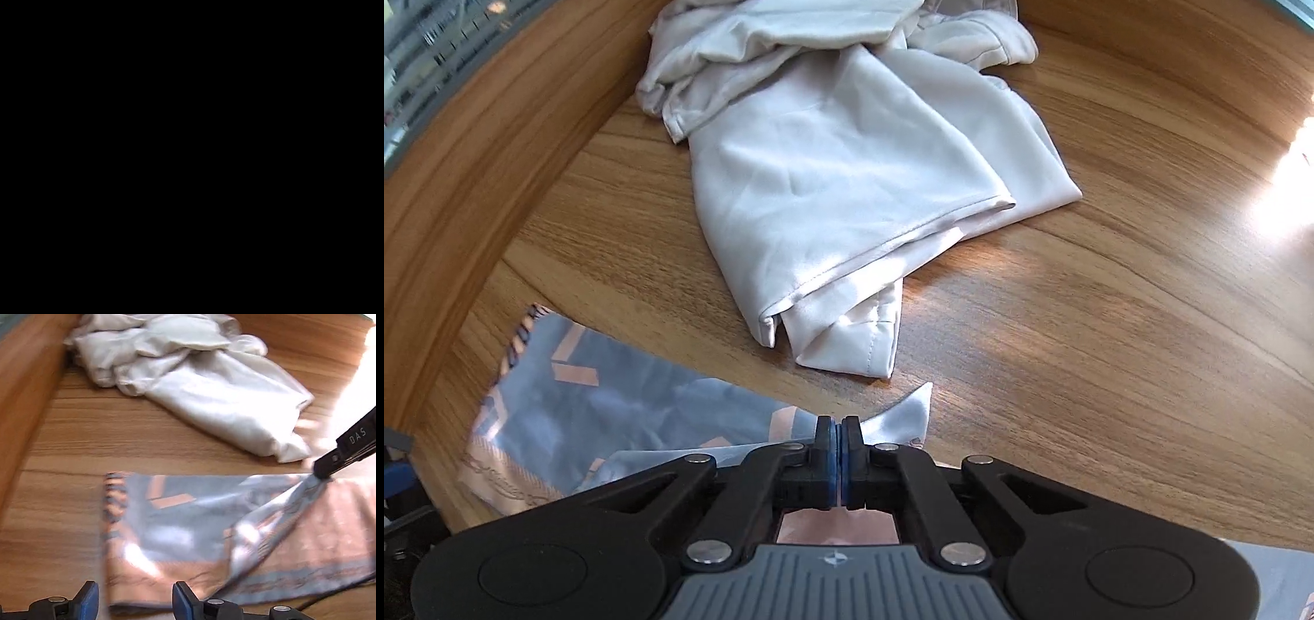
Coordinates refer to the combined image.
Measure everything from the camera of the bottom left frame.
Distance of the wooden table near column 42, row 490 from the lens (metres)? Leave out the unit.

0.271

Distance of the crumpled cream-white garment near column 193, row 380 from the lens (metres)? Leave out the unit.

0.404

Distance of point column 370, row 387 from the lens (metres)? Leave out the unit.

0.579

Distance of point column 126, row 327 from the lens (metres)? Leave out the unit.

0.460

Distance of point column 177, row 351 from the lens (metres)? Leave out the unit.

0.430

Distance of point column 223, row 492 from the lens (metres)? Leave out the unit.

0.295

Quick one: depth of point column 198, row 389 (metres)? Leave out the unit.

0.391

